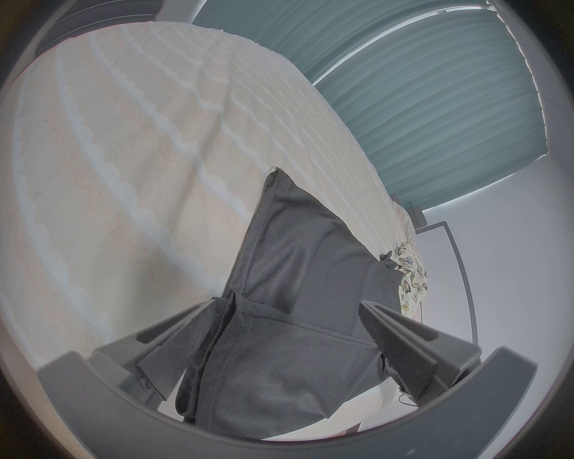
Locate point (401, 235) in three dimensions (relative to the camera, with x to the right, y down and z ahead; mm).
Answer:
(819, 44, 952)

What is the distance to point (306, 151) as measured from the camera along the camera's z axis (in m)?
0.31

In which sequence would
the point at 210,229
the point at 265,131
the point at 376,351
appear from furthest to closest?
the point at 376,351
the point at 265,131
the point at 210,229

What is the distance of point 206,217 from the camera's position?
0.427 ft

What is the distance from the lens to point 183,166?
0.407ft

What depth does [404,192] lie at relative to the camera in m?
1.50

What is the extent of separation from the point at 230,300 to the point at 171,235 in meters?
0.07

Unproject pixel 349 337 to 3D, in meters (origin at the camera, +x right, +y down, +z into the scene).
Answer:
(0.102, 0.176, 0.212)

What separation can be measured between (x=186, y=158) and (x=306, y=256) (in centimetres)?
16.7

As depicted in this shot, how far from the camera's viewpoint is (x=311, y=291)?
0.19 metres

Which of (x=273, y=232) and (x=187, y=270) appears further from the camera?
(x=273, y=232)

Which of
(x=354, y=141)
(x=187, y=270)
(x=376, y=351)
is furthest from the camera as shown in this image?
(x=354, y=141)

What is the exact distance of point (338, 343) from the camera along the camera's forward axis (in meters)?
0.19

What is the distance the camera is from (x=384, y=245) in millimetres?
529

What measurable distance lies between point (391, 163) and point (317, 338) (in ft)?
5.70

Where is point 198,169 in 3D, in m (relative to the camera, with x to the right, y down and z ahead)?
(-0.087, -0.059, 0.135)

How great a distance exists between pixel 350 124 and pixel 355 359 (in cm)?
162.0

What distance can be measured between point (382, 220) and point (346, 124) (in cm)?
109.7

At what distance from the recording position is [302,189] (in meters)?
0.22

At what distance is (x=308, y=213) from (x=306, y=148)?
180 millimetres

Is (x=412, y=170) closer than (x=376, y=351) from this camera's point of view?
No

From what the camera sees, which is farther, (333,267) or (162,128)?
(333,267)

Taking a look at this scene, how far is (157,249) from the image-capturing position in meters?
0.09
